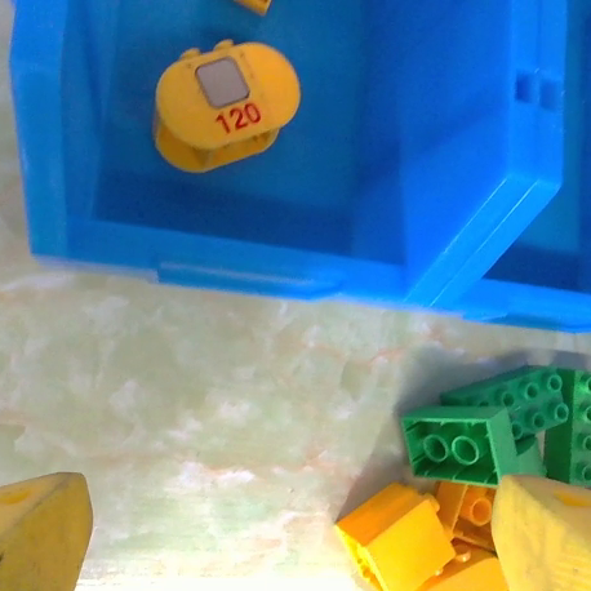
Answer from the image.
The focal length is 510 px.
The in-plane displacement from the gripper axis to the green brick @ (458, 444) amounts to 79 mm right and 100 mm down.
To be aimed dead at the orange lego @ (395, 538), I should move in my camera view down.
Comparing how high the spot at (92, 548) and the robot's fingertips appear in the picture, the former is lower.
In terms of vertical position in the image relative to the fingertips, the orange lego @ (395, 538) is further down.
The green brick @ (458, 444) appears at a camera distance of 239 mm.
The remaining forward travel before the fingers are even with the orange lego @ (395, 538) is 79 mm.
